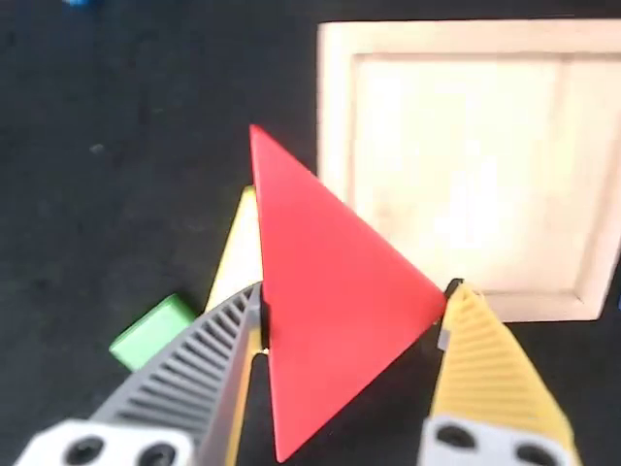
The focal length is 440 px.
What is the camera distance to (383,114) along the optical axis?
159 mm

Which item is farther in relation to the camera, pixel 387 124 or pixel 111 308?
pixel 111 308

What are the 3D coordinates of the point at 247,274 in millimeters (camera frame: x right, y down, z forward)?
(-22, 20, 184)

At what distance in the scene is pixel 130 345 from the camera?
190 mm

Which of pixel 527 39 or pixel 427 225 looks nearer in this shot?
pixel 527 39

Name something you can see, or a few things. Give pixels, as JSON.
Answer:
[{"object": "red triangle", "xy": [330, 321]}]

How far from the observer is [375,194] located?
0.172 m

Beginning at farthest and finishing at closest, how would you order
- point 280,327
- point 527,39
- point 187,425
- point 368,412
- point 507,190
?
1. point 368,412
2. point 507,190
3. point 527,39
4. point 280,327
5. point 187,425

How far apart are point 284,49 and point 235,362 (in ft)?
0.349

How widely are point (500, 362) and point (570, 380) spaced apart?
0.492 ft

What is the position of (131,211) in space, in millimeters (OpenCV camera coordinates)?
(-67, -6, 175)

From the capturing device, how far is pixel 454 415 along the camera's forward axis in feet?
0.269

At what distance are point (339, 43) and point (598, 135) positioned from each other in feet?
0.336

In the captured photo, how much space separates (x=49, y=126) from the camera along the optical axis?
0.162m

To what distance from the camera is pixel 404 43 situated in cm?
14.9

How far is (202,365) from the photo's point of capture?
0.093 meters

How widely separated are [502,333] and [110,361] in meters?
0.172

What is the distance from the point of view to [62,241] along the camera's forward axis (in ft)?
0.592
